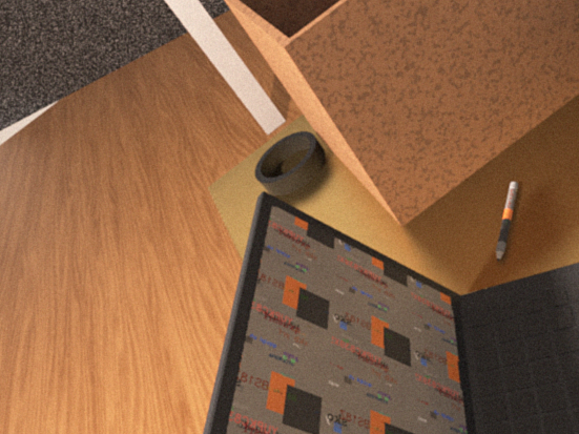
direct distance the surface at column 417, row 212–the pen at pixel column 507, row 220: 0.099 meters.
the pen at pixel column 507, row 220 or the surface at column 379, row 283 in front: The surface at column 379, row 283.
the surface at column 255, row 350 camera depth: 0.312 meters.
camera depth of the surface at column 263, row 381: 0.303 meters.
farther item, the surface at column 417, row 212 vs the surface at column 154, row 212: The surface at column 154, row 212.
distance camera to the surface at column 267, row 354: 0.314 meters.
depth reading for the surface at column 295, row 312: 0.343 meters.
